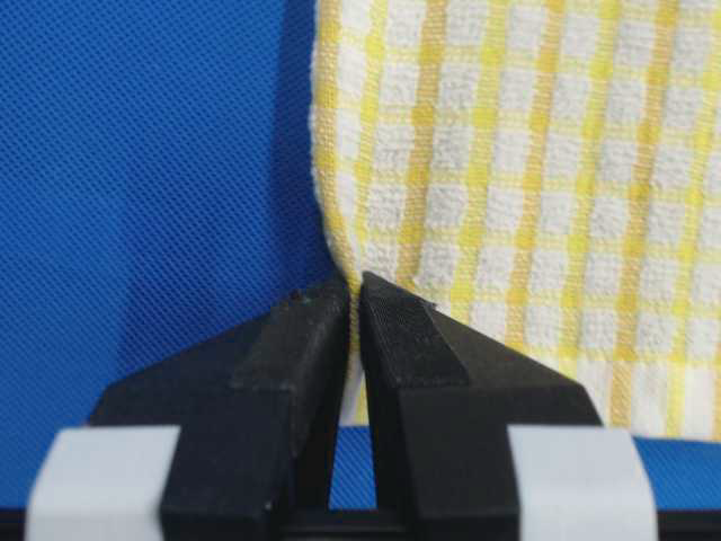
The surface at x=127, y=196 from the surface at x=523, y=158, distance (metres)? 0.094 m.
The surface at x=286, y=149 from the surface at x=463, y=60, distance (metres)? 0.049 m.
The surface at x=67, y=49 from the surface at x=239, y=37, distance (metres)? 0.037 m.
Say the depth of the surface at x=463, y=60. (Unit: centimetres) 17.2 cm.
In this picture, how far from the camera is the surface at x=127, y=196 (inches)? 6.2 in.
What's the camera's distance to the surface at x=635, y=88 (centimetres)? 16.7 cm.
